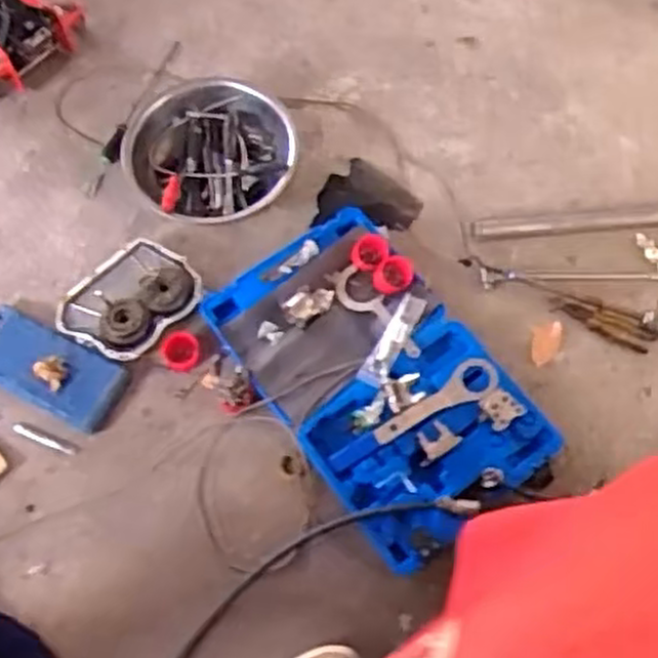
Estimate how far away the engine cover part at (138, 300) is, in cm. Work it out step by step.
Endpoints: (81, 344), (181, 255)
Actual size: about 26.2 cm
Size in the image = sqrt((181 - 81)^2 + (344 - 255)^2) = 134 px
Focal length: about 800 px
Distance = focal length * actual size / size in the image = 800 * 26.2 / 134 = 156.4 cm
